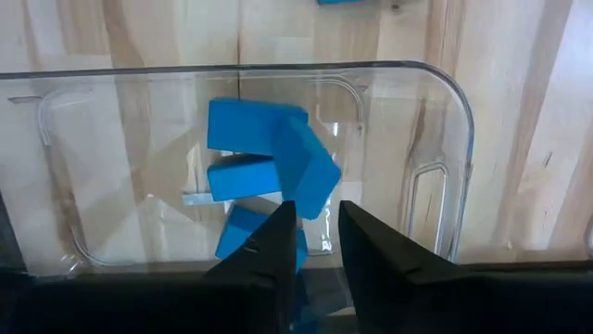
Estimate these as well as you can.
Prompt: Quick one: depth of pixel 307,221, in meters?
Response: about 0.245m

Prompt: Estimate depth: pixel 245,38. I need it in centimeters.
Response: about 19.7cm

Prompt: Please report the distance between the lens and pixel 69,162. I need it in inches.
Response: about 8.5in

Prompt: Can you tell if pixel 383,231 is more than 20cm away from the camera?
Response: no

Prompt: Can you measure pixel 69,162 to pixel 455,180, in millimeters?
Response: about 294mm

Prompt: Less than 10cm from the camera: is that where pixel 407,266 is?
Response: yes

